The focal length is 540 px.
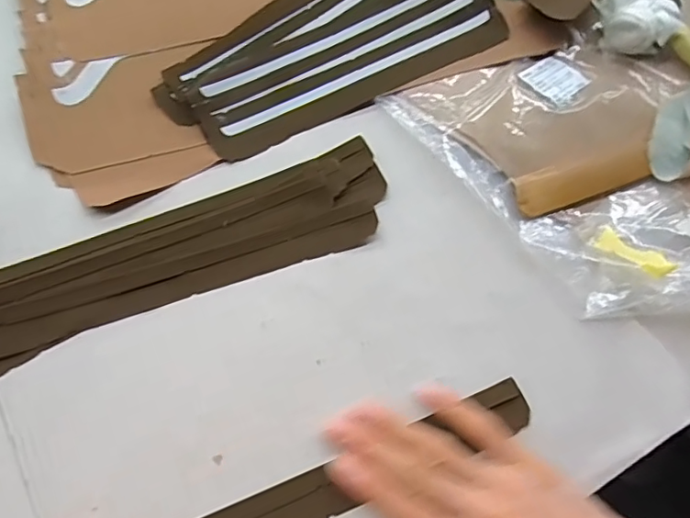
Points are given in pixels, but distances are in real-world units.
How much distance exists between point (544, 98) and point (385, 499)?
1.006 feet

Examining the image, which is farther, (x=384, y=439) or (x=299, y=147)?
(x=299, y=147)

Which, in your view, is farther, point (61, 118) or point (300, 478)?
point (61, 118)

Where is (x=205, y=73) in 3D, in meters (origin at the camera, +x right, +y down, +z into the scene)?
(-0.104, -0.139, 0.395)

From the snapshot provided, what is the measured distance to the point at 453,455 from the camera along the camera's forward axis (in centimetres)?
30.1

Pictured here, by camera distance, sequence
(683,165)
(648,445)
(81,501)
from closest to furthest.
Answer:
(81,501) < (648,445) < (683,165)

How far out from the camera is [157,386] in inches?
12.32

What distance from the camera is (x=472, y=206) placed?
370mm

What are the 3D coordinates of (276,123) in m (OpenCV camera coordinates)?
(-0.052, -0.102, 0.400)

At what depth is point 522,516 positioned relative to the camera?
27.9 centimetres

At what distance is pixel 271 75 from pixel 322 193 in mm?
113

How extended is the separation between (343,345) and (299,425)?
54 mm

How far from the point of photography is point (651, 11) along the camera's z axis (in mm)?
449

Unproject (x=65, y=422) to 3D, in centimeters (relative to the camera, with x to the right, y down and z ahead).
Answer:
(-15.8, 9.2, 29.6)

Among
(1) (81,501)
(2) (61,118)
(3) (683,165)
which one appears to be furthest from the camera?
(3) (683,165)

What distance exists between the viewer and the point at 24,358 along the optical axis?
1.000ft

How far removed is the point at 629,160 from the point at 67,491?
429mm

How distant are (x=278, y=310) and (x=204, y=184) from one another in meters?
0.11

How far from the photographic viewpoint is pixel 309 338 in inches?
13.04

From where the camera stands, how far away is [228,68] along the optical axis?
402 millimetres

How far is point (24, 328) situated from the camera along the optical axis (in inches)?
12.27

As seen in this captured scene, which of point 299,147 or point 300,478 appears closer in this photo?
point 300,478

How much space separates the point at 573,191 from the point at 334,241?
17.7 cm
